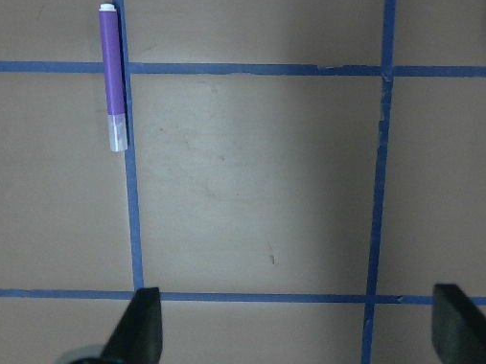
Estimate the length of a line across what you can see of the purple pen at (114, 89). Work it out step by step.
Real size ≈ 13.5 cm
Edge pixels: (107, 3), (119, 151)
Size in the image = √((119 − 107)² + (151 − 3)²) = 148 px
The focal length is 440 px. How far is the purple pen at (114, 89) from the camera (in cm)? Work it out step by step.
Depth = focal length × real size / size in the image = 440 × 13.5 / 148 = 40.1 cm
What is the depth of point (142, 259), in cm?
45.9
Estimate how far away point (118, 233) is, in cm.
45.2
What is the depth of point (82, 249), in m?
0.457
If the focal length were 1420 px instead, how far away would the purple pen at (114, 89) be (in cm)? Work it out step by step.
Depth = focal length × real size / size in the image = 1420 × 13.5 / 148 = 129.5 cm
